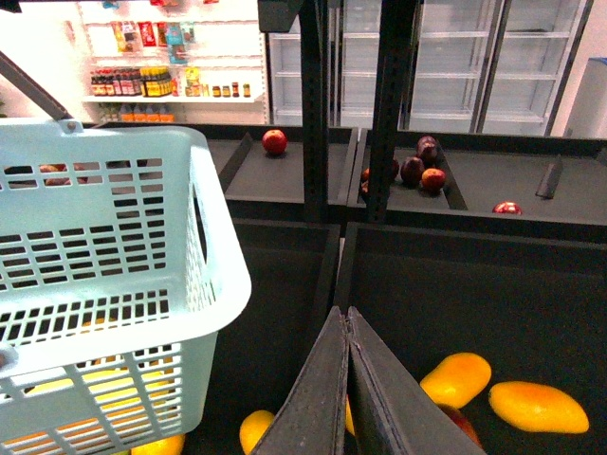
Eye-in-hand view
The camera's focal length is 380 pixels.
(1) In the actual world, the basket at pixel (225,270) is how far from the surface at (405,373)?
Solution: 18.0 cm
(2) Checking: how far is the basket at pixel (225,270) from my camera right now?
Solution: 23.9 cm
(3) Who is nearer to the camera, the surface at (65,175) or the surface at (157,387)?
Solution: the surface at (157,387)
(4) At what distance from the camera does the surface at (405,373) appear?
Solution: 7.3 cm
